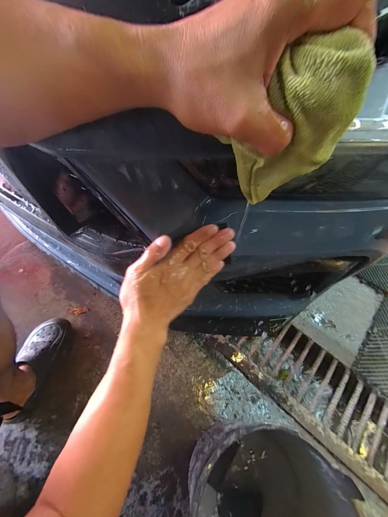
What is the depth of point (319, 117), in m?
0.163
